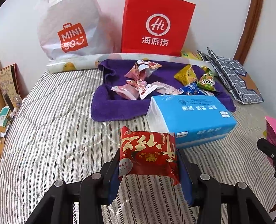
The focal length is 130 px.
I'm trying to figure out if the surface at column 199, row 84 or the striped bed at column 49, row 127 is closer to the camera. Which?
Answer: The striped bed at column 49, row 127.
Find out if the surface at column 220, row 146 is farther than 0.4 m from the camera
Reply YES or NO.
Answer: NO.
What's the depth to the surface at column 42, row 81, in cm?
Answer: 33 cm.
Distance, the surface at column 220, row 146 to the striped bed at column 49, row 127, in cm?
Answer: 35 cm.
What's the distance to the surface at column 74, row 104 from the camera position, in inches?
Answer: 11 in.
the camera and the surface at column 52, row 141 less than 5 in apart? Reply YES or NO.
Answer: NO.
